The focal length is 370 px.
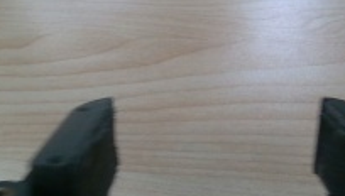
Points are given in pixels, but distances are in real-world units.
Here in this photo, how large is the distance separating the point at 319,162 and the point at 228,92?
3.17 inches

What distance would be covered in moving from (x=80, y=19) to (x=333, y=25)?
0.481 feet

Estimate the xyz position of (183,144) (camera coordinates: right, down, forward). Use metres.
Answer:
(0.005, 0.019, 0.150)

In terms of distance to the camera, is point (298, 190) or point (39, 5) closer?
point (298, 190)

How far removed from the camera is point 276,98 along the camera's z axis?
0.164 m

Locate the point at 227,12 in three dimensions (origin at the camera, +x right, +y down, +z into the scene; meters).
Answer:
(0.033, -0.050, 0.216)

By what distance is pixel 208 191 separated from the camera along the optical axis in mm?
134

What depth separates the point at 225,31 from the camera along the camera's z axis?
203mm

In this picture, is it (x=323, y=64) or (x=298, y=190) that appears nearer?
(x=298, y=190)

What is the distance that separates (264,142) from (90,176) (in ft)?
0.299

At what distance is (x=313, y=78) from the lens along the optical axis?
0.560 feet

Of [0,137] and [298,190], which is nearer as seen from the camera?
[298,190]

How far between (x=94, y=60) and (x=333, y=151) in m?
0.141

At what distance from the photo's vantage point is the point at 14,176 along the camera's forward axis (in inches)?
5.78

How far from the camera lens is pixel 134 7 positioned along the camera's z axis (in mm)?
229

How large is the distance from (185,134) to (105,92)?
0.047 metres

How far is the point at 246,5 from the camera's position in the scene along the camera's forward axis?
219mm

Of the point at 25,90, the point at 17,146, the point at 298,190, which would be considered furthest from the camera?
the point at 25,90

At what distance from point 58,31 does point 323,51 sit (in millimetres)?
148

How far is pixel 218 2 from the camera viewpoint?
0.737 ft

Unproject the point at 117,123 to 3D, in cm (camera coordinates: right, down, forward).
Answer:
(-2.4, 1.2, 16.2)

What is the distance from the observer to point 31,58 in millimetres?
201

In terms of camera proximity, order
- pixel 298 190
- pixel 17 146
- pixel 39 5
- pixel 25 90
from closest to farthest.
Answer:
1. pixel 298 190
2. pixel 17 146
3. pixel 25 90
4. pixel 39 5
